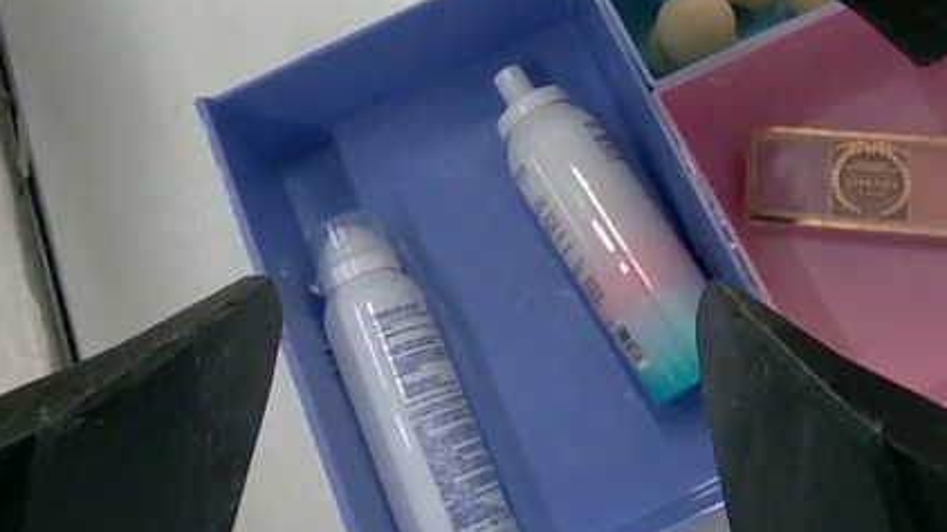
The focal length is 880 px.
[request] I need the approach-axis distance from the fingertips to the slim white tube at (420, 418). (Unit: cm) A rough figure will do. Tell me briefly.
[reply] 7 centimeters forward.
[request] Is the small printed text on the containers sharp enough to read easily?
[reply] No, it's too blurry
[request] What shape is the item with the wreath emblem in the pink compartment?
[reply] It is a long, narrow rectangle.
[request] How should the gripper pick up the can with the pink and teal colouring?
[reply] Grip it gently around the middle of its body and avoid pressing the nozzle on top.
